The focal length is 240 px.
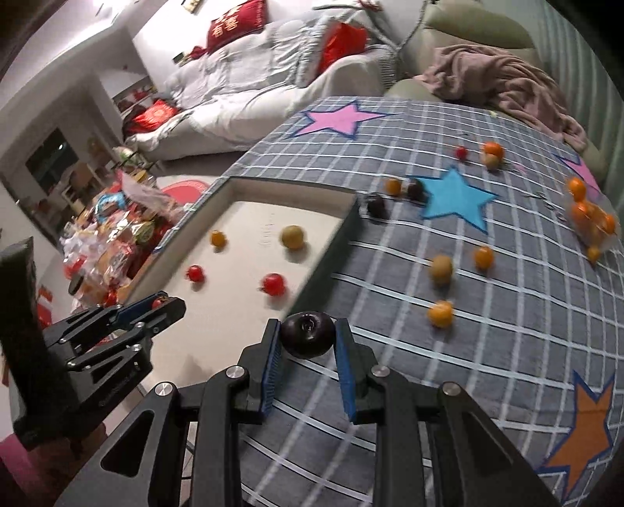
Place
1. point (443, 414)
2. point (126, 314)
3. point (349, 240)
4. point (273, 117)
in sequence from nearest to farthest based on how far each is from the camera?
point (443, 414), point (126, 314), point (349, 240), point (273, 117)

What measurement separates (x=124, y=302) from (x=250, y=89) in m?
1.862

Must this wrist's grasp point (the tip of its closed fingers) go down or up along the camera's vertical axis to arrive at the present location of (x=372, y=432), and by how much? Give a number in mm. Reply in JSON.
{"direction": "down", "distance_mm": 88}

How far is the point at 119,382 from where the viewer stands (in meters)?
0.093

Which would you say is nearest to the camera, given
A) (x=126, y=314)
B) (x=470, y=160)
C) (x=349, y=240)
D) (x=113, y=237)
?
(x=126, y=314)

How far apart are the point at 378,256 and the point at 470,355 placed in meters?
0.129

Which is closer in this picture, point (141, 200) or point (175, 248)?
point (175, 248)

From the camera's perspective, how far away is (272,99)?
1020 mm

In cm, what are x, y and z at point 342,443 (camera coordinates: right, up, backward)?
(2.7, -13.4, -14.4)

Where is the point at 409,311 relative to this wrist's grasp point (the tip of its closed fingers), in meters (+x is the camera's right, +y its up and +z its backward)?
(0.088, -0.002, -0.062)

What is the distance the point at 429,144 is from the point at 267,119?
3.336 feet

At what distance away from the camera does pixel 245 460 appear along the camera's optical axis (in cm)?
14.8

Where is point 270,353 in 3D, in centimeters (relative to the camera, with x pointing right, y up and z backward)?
(-1.4, -3.4, -8.9)

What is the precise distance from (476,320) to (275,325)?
173 millimetres

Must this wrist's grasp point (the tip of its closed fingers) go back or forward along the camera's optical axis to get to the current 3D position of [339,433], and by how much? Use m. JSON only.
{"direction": "forward", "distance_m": 0.020}

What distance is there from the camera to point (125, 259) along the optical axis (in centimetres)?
53.6

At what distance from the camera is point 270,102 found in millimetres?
1023

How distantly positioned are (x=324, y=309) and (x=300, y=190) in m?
0.154

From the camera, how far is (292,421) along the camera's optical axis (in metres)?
0.163

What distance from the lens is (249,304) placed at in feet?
0.763

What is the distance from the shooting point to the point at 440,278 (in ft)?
0.609

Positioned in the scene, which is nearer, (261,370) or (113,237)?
(261,370)

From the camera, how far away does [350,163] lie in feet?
1.100

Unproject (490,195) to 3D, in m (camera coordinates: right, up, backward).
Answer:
(0.241, 0.092, -0.236)

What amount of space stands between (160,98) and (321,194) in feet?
9.895

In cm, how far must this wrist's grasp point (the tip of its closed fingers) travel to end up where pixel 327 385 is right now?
7.5
